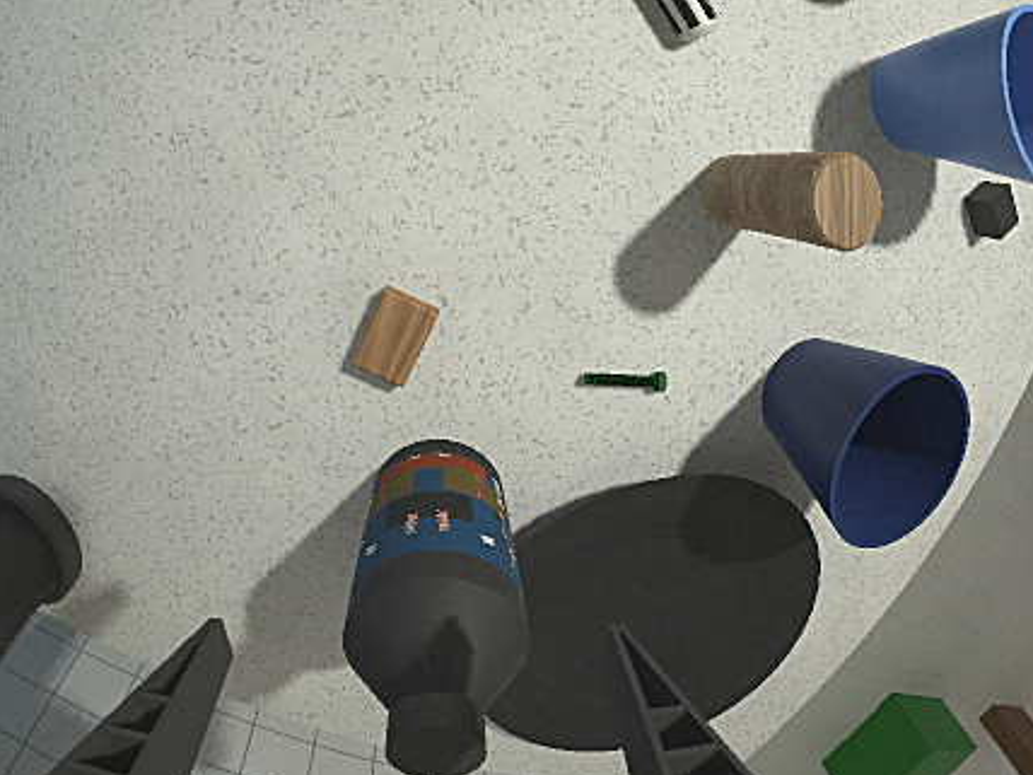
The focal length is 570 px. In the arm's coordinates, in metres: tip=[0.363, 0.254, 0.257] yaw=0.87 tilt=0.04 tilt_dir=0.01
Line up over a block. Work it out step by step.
Block: at (394, 336)
Where the gripper would land: (427, 391)
Gap right in the picture ≈ -0.013 m
Gap up in the picture ≈ 0.029 m
Picture right, in the arm's axes = (cos(yaw), sin(yaw)) = (cos(0.87), sin(0.87)) = (0.645, 0.764)
Picture up, in the arm's axes = (-sin(yaw), cos(yaw)) = (-0.764, 0.645)
Move = gap right × picture right + gap up × picture up = -0.013 × (0.645, 0.764) + 0.029 × (-0.764, 0.645) = (-0.031, 0.009) m
Target = tip + move = (0.363, 0.254) + (-0.031, 0.009) = (0.332, 0.263) m
Length of the move = √((-0.031)² + 0.009²) = 0.032 m
Lined up before the move (within 0.02 m)? 0.032 ≥ 0.02, so no
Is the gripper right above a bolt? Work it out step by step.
Bolt: at (628, 380)
Where the gripper would land: (427, 391)
Gap right in the picture ≈ 0.093 m
Gap up in the picture ≈ 0.006 m
Picture right, in the arm's axes = (cos(yaw), sin(yaw)) = (cos(0.87), sin(0.87)) = (0.645, 0.764)
Picture up, in the arm's axes = (-sin(yaw), cos(yaw)) = (-0.764, 0.645)
Move = gap right × picture right + gap up × picture up = 0.093 × (0.645, 0.764) + 0.006 × (-0.764, 0.645) = (0.055, 0.075) m
Target = tip + move = (0.363, 0.254) + (0.055, 0.075) = (0.418, 0.329) m
Length of the move = √(0.055² + 0.075²) = 0.093 m
Lined up (within 0.02 m)? 0.093 ≥ 0.02, so no
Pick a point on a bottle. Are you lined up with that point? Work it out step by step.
Bottle: at (435, 607)
Where the gripper would land: (427, 391)
Gap right in the picture ≈ 0.004 m
Gap up in the picture ≈ -0.031 m
Picture right, in the arm's axes = (cos(yaw), sin(yaw)) = (cos(0.87), sin(0.87)) = (0.645, 0.764)
Picture up, in the arm's axes = (-sin(yaw), cos(yaw)) = (-0.764, 0.645)
Move = gap right × picture right + gap up × picture up = 0.004 × (0.645, 0.764) + (-0.031) × (-0.764, 0.645) = (0.026, -0.017) m
Target = tip + move = (0.363, 0.254) + (0.026, -0.017) = (0.389, 0.237) m
Length of the move = √(0.026² + (-0.017)²) = 0.031 m
Lined up (within 0.02 m)? 0.031 ≥ 0.02, so no
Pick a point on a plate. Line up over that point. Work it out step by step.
Plate: at (674, 587)
Where the gripper would land: (427, 391)
Gap right in the picture ≈ 0.141 m
Gap up in the picture ≈ -0.123 m
Picture right, in the arm's axes = (cos(yaw), sin(yaw)) = (cos(0.87), sin(0.87)) = (0.645, 0.764)
Picture up, in the arm's axes = (-sin(yaw), cos(yaw)) = (-0.764, 0.645)
Move = gap right × picture right + gap up × picture up = 0.141 × (0.645, 0.764) + (-0.123) × (-0.764, 0.645) = (0.185, 0.028) m
Target = tip + move = (0.363, 0.254) + (0.185, 0.028) = (0.548, 0.282) m
Length of the move = √(0.185² + 0.028²) = 0.187 m
Lined up before the move (within 0.02 m)? 0.187 ≥ 0.02, so no
